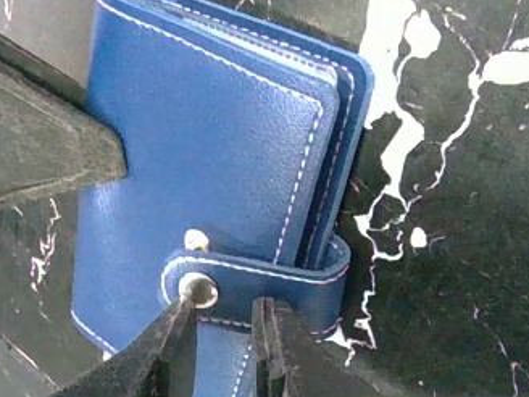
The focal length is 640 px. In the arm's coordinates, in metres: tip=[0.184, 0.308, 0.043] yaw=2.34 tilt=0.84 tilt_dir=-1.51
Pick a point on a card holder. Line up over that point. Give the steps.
Card holder: at (236, 110)
Where the gripper would land: (238, 300)
Error right in the picture ≈ -0.002 m
Error up in the picture ≈ 0.045 m
Picture right, in the arm's axes = (cos(yaw), sin(yaw)) = (cos(2.34), sin(2.34)) = (-0.696, 0.718)
Picture up, in the arm's axes = (-sin(yaw), cos(yaw)) = (-0.718, -0.696)
Move = error right × picture right + error up × picture up = -0.002 × (-0.696, 0.718) + 0.045 × (-0.718, -0.696) = (-0.031, -0.033) m
New position = tip + move = (0.184, 0.308) + (-0.031, -0.033) = (0.153, 0.275) m
Distance to move = √((-0.031)² + (-0.033)²) = 0.045 m
Lined up before the move (within 0.02 m)? 0.045 ≥ 0.02, so no
